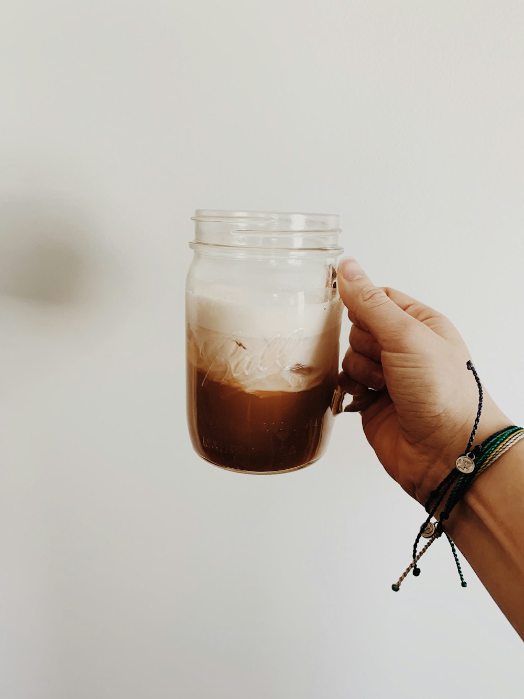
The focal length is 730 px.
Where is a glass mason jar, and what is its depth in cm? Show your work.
Location: (261, 337)
Opposite edges: (259, 472), (265, 212)
Size in pixels = sqrt((265 - 259)**2 + (472 - 212)**2) = 260 px
Actual size ~ 13.8 cm
Distance = focal length * actual size / size in pixels = 730 * 13.8 / 260 = 38.7 cm
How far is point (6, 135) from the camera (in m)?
0.444
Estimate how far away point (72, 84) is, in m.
0.437
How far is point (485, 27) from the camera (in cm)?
43.5
